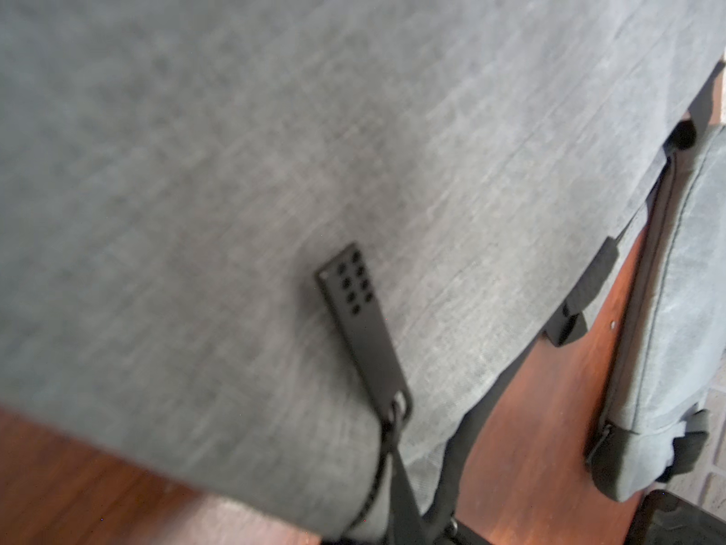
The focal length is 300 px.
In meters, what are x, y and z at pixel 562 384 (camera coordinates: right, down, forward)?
(0.140, 0.074, 0.205)

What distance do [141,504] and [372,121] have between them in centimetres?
9.8

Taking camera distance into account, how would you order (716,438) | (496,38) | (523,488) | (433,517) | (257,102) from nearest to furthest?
(257,102) < (496,38) < (433,517) < (523,488) < (716,438)

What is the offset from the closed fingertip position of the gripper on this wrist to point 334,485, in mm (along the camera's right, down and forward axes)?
(-12, -1, -17)

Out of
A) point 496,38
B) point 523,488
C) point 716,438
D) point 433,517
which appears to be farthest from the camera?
point 716,438

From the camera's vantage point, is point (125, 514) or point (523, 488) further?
point (523, 488)

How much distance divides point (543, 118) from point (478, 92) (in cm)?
3.6

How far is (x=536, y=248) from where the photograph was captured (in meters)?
0.117

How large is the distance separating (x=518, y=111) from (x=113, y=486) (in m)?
0.137

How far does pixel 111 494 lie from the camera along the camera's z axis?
0.071 m

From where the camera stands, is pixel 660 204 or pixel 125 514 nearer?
pixel 125 514

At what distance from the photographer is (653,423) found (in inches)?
9.57

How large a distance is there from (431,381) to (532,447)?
0.478 ft

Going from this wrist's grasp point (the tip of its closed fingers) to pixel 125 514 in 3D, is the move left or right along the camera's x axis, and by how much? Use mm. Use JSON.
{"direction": "left", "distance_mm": 60}

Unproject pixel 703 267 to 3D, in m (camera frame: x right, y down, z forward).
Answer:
(0.286, -0.004, 0.241)

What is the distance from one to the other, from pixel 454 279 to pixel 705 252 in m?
0.293

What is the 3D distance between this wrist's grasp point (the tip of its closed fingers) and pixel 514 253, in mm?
78

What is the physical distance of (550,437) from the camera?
0.680 feet

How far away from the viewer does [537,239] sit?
0.116m

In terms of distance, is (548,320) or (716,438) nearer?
(548,320)

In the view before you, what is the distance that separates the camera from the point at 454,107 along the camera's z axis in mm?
74

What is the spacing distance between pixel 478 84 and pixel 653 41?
4.78 inches

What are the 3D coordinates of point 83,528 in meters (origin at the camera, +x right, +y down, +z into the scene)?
(-0.061, 0.053, 0.069)

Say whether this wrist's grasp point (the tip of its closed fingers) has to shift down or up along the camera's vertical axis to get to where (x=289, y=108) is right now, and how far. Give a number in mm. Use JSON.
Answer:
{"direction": "up", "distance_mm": 80}

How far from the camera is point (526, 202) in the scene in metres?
0.104

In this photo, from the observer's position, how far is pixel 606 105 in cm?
12.1

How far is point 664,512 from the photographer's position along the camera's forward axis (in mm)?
401
